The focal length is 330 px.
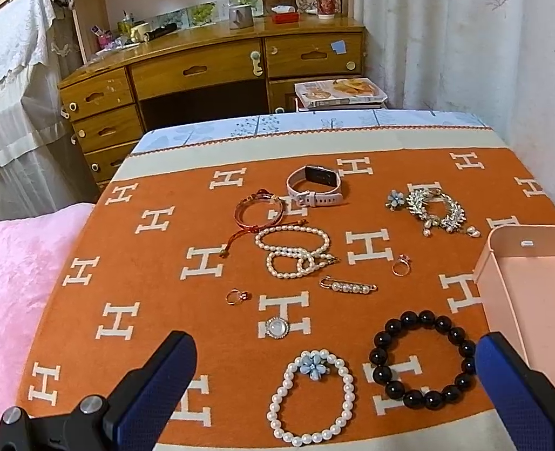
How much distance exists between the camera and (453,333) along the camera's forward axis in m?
0.235

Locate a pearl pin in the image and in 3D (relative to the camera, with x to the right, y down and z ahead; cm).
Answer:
[350, 286], at (6.6, 5.6, 29.4)

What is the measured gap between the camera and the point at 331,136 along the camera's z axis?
0.508 meters

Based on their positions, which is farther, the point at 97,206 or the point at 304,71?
the point at 304,71

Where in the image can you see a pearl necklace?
[293, 249]

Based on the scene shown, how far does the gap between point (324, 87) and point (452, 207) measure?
0.718 meters

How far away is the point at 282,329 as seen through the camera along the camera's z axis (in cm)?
27.5

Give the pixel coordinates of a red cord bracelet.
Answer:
(256,211)

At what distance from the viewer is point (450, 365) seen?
0.736ft

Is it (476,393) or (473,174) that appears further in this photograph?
(473,174)

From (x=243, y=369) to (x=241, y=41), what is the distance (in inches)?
41.27

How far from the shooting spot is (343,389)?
0.230 metres

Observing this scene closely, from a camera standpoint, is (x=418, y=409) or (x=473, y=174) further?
(x=473, y=174)

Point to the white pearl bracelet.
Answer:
[312,398]

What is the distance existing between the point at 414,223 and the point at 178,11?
5.112 ft

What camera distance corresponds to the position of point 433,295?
0.276 metres

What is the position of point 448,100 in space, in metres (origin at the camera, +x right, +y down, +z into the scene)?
(0.364, -0.282, 0.623)

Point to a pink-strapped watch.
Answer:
(313,187)

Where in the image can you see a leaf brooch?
(434,210)

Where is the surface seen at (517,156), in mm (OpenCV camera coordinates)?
(380, -118, 425)

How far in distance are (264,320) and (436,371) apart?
0.504 feet

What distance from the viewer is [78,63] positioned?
117.7cm

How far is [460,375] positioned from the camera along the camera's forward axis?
0.685 ft
